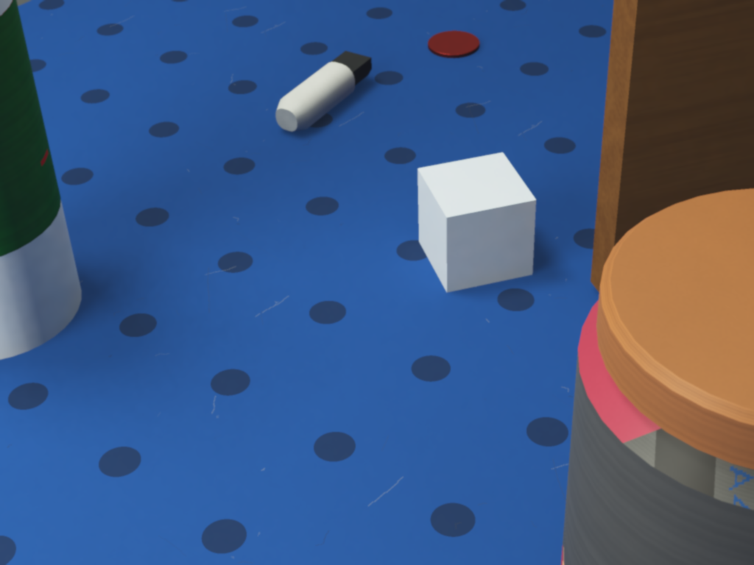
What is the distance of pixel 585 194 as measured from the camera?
495 mm

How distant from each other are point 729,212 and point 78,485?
8.17 inches

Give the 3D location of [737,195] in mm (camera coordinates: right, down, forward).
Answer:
(82, -20, 293)

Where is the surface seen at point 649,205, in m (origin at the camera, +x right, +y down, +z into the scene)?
(0.088, -0.025, 0.416)

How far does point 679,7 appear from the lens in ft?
1.23

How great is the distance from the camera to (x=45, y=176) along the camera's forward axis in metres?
0.41

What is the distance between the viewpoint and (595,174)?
505mm

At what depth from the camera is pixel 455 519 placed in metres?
0.37

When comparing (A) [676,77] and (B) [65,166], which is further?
(B) [65,166]

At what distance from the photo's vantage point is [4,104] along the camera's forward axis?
38.5 cm

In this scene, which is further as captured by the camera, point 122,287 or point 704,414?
point 122,287

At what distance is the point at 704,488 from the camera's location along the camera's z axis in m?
0.25

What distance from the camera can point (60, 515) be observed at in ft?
1.23

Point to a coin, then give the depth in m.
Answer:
(453, 44), 0.592 m

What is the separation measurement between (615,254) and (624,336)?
2.7 centimetres

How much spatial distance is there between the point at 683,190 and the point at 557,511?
0.386 feet

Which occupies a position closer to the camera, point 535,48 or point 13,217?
point 13,217

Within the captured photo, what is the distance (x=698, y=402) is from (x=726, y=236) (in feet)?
0.17
